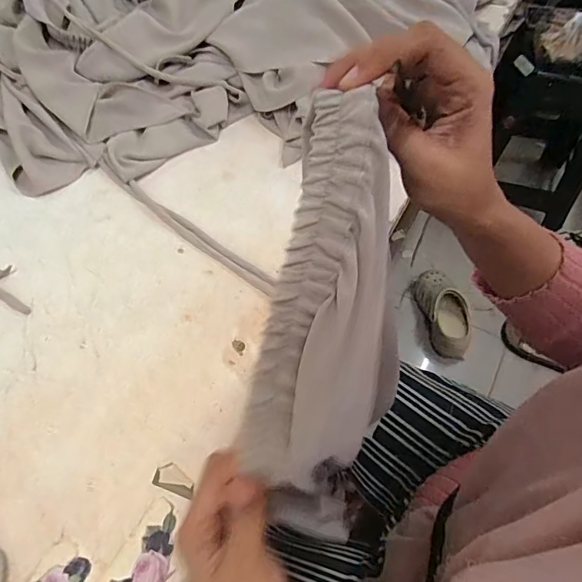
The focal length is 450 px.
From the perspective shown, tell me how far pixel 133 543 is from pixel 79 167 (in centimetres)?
42.8

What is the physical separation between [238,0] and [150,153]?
26.2cm

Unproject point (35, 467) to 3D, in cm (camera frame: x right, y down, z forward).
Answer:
(-21.9, 15.1, 38.5)

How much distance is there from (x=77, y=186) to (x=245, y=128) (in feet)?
0.728

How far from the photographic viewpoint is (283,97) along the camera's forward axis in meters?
0.563

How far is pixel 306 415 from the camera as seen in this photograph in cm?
24.8

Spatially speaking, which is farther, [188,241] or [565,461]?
[188,241]

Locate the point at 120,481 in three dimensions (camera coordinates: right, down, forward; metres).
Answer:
(-0.145, 0.161, 0.379)

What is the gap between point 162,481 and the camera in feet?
1.238

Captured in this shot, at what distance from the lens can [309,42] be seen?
1.890ft

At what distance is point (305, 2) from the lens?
1.911ft

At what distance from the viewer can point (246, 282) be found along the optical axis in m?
0.473

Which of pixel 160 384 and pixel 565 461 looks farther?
pixel 160 384

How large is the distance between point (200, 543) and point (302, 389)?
105 mm

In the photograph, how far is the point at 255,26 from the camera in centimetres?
59.2

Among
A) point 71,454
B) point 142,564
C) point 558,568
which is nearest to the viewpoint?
point 558,568

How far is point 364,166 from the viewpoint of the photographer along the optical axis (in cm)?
21.9

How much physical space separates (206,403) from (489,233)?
0.278 metres

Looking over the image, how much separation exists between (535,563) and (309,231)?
0.581ft

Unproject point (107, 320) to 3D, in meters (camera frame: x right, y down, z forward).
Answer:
(-0.187, 0.030, 0.457)

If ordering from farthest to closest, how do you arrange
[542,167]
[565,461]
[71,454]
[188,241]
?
[542,167]
[188,241]
[71,454]
[565,461]

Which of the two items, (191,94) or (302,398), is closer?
(302,398)

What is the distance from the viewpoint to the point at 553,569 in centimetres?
18.0
